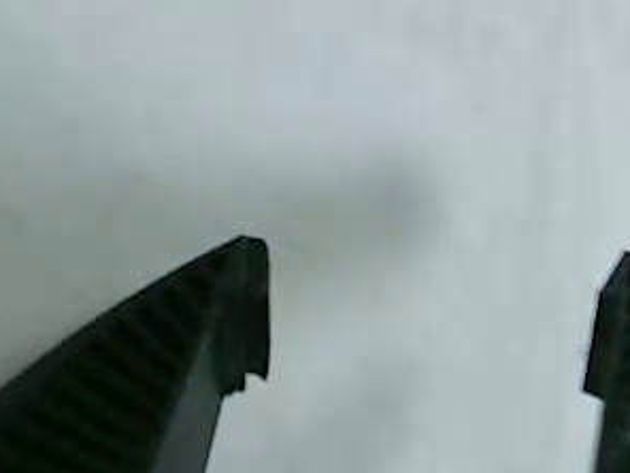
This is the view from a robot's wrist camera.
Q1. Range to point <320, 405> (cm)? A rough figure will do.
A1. 15

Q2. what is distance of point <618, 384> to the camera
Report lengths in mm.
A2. 102

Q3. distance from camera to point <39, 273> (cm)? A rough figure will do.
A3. 14

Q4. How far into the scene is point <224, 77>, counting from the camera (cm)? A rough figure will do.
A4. 14

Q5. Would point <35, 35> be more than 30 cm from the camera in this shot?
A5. No

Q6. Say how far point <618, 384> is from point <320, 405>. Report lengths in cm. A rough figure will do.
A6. 5

